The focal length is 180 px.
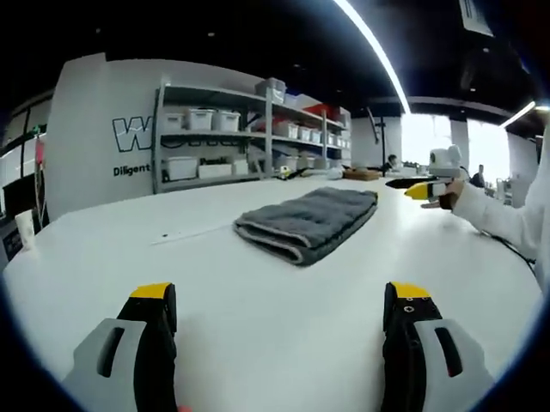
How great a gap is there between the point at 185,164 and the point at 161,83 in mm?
1024

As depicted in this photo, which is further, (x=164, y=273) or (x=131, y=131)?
(x=131, y=131)

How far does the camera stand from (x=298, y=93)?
3726 millimetres

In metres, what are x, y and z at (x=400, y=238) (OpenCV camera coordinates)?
(0.202, 0.053, 0.246)

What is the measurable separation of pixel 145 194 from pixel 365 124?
6565mm

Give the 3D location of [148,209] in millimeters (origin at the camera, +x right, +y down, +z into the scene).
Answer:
(-386, 12, 443)

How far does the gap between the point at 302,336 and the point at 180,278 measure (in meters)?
0.14

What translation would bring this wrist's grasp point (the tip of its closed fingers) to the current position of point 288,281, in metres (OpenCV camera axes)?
(0.013, 0.023, 0.044)

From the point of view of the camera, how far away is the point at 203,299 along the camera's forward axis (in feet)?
0.44

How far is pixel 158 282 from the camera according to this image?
148 millimetres

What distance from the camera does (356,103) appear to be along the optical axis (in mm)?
4417

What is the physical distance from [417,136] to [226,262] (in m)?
6.34

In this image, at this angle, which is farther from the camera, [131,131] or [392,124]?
[392,124]

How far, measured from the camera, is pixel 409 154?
449.5cm

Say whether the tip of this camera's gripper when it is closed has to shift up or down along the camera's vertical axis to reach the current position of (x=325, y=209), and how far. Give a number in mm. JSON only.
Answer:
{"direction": "up", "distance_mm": 45}

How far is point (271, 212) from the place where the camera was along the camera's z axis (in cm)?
30.3

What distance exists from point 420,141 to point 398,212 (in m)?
5.90

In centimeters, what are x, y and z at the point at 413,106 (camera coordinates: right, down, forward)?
(433.2, -315.9, 393.1)

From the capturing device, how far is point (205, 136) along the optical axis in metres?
2.17

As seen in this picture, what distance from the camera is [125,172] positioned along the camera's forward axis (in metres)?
1.68

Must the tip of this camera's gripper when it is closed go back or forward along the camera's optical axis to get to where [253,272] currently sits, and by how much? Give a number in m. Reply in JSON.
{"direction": "forward", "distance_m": 0.059}

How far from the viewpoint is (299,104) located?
3808 mm

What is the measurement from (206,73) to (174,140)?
123.9cm

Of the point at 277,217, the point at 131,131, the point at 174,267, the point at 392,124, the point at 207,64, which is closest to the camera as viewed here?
the point at 174,267

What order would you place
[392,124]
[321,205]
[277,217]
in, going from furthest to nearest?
1. [392,124]
2. [321,205]
3. [277,217]

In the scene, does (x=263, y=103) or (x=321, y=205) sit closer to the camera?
(x=321, y=205)

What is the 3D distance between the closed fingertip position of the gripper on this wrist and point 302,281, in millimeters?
56
